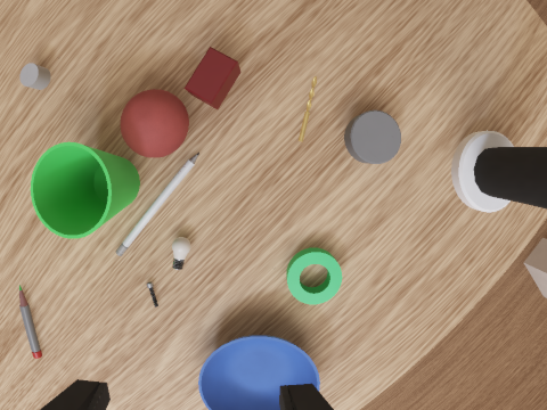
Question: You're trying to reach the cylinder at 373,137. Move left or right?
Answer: Hmm, right.

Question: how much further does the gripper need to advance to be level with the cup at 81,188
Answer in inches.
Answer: Around 10.9 in to go.

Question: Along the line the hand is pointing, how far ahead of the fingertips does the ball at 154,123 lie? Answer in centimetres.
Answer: 23.0 cm or so.

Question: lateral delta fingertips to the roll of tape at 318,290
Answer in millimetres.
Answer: About 105 mm right.

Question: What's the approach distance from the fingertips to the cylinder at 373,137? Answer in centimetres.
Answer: I'd say 24.2 cm.

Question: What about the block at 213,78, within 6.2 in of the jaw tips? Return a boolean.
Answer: False

